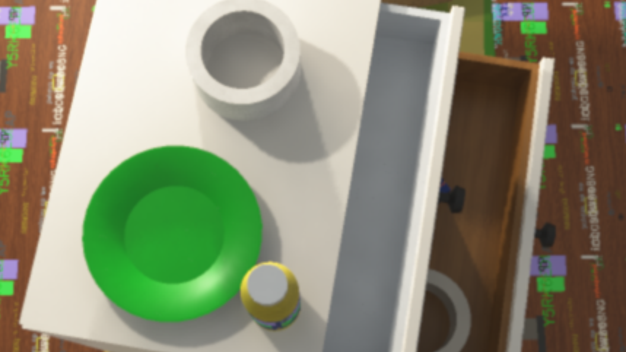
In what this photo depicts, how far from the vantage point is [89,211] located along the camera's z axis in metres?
0.781

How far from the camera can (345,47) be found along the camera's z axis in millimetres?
839

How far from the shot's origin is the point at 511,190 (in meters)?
0.946

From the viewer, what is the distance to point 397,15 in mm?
878

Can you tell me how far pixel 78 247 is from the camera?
789 mm

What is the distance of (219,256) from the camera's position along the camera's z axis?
2.565ft

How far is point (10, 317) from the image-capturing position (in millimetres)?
1930
